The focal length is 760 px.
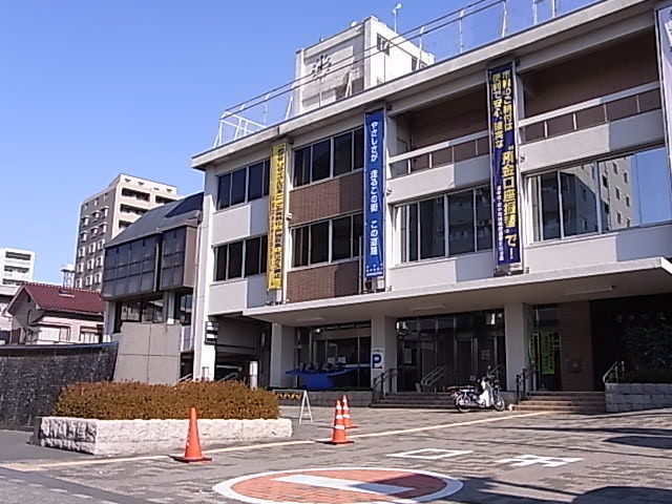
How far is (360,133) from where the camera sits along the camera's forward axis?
2820 cm

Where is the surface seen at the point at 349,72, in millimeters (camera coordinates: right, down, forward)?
(536, -7311, 31203)

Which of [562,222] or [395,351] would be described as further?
[395,351]

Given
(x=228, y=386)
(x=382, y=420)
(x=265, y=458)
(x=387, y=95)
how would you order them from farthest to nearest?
(x=387, y=95) → (x=382, y=420) → (x=228, y=386) → (x=265, y=458)

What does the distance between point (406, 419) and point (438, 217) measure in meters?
7.78

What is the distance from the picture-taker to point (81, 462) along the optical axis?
11281mm

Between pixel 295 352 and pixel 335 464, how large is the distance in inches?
836

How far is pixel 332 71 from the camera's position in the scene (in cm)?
3125

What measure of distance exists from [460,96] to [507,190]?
4.74 meters

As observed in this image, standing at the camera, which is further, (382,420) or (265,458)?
(382,420)

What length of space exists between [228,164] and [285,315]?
804 cm

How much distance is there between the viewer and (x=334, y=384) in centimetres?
2945

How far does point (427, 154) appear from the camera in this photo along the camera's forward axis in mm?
26062

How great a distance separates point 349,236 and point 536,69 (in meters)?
8.62

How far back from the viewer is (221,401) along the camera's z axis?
14516 millimetres

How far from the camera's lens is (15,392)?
59.4 ft

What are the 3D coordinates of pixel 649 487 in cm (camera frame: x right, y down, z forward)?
(339, 255, 827)

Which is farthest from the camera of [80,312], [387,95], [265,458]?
[80,312]

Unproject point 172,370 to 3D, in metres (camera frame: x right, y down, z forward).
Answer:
(-3.54, 2.56, 16.56)

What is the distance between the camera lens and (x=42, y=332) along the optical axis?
45.3 meters

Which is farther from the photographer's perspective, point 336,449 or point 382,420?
point 382,420

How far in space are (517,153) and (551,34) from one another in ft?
11.8

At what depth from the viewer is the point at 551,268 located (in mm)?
21828
